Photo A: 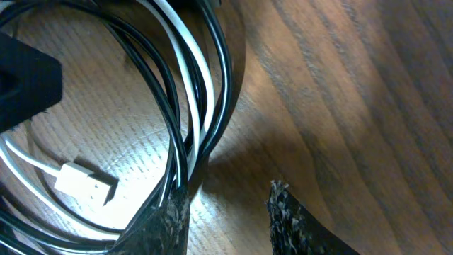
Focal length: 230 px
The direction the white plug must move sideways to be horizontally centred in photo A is right.
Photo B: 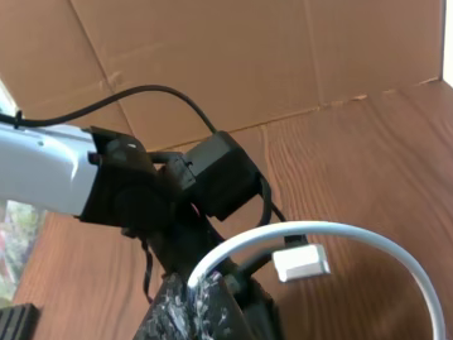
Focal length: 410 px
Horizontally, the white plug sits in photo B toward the right.
